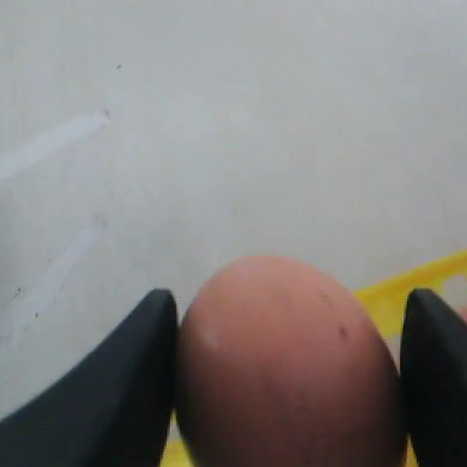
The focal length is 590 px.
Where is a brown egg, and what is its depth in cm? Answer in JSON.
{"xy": [290, 389], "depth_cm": 9.3}
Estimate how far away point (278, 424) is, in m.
0.092
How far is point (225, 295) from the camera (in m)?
0.105
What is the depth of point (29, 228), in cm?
30.2
